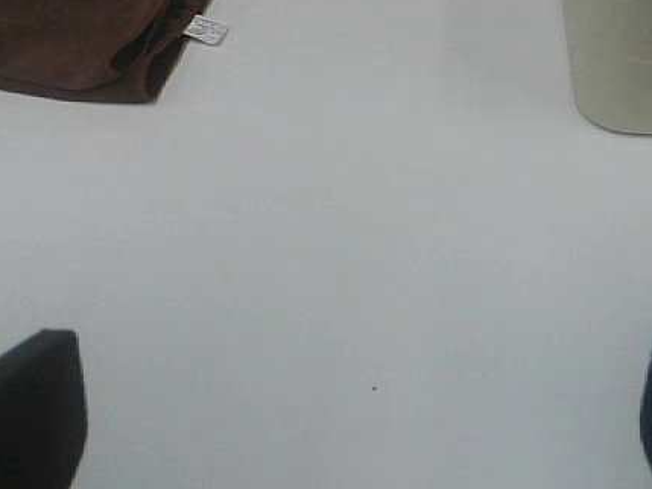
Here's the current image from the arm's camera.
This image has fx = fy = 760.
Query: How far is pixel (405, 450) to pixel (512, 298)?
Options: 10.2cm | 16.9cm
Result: 10.2cm
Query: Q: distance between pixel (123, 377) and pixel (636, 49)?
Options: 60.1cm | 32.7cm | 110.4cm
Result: 32.7cm
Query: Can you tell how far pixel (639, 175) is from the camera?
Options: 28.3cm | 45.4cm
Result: 45.4cm
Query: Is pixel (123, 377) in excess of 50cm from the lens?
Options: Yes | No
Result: No
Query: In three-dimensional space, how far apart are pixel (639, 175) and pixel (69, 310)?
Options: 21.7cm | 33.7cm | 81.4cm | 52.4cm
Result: 33.7cm
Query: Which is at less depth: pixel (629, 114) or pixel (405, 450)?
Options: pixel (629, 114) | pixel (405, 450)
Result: pixel (405, 450)
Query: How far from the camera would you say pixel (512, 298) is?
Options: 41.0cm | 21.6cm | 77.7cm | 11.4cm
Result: 41.0cm
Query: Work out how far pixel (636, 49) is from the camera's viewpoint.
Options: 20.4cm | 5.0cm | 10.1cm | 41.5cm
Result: 41.5cm
